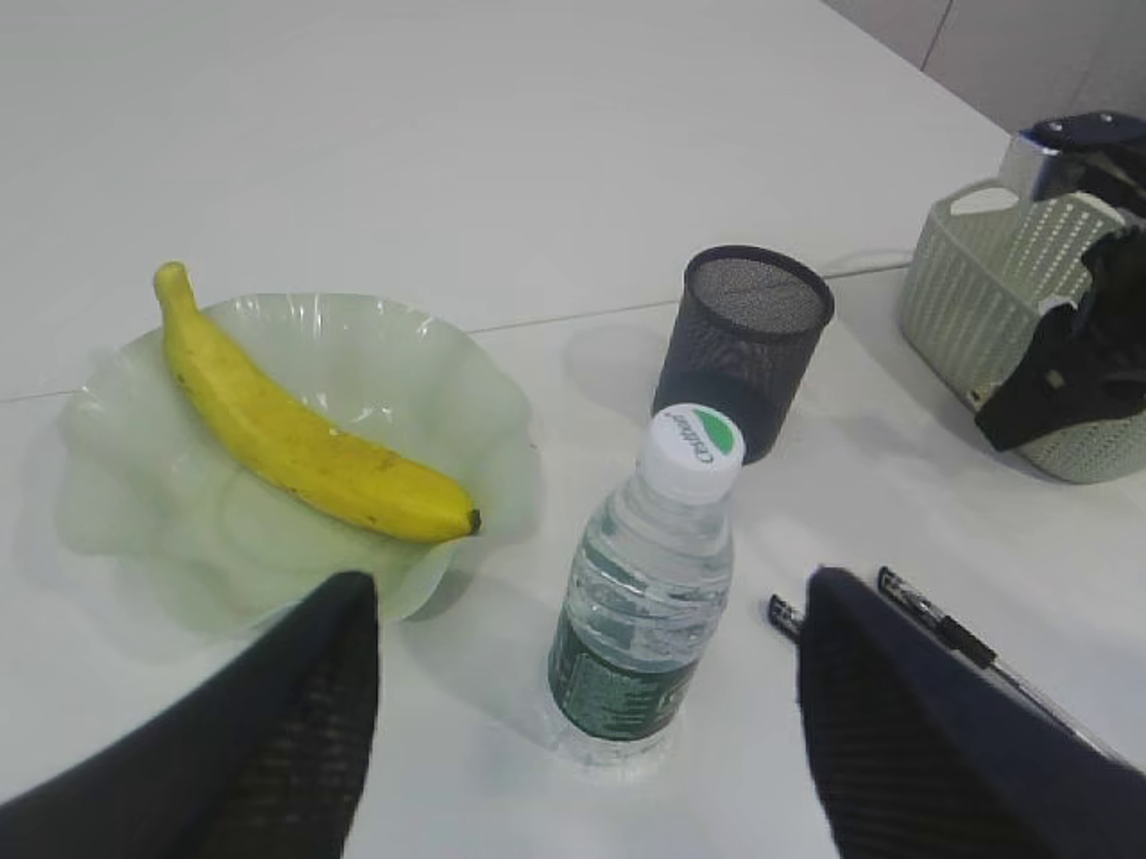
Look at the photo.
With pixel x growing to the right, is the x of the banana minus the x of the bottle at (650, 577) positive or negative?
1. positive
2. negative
2. negative
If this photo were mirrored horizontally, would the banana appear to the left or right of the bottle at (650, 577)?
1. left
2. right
2. right
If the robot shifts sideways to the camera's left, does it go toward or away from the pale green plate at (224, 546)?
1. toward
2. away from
1. toward
